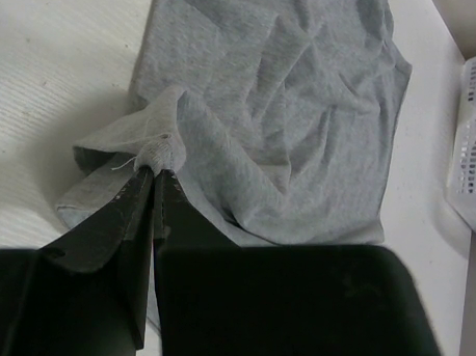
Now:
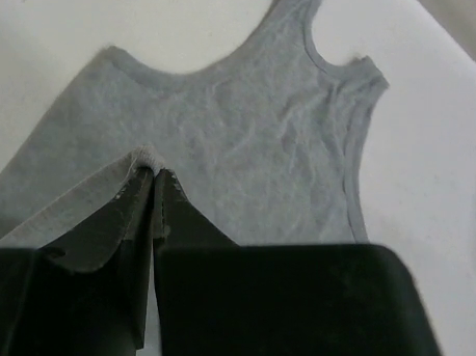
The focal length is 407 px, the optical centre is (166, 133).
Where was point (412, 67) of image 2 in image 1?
[393, 17]
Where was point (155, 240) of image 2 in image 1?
on the gripper
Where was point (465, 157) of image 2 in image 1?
[428, 110]
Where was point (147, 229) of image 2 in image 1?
on the gripper
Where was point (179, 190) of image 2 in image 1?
on the gripper
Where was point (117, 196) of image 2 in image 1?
on the gripper
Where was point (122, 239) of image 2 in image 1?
on the gripper
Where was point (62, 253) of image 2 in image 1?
on the gripper
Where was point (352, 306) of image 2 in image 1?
on the gripper
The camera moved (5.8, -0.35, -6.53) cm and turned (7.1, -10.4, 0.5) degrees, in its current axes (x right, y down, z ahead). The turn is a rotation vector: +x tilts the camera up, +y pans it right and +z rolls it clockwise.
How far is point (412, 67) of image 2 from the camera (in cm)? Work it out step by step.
In image 1: (393, 17)
Lens distortion: small
Corrected for the turn = (393, 17) rotated by (-7.1, 10.4, -0.5) degrees = (492, 56)
Parallax in x = 492 - 412 = 80 px
Pixels from centre = 492 - 166 = 326 px
Depth = (focal length × move right - pixels from centre × move ahead) / parallax = (407 × 5.8 - 326 × (-6.53)) / 80 = (2360.6 - (-2128.78)) / 80 = 4489.38 / 80 = 56.1 cm
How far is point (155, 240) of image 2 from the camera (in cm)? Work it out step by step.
In image 1: it moves with the camera, so can't triangulate
Estimated depth ≈ 8.2 cm
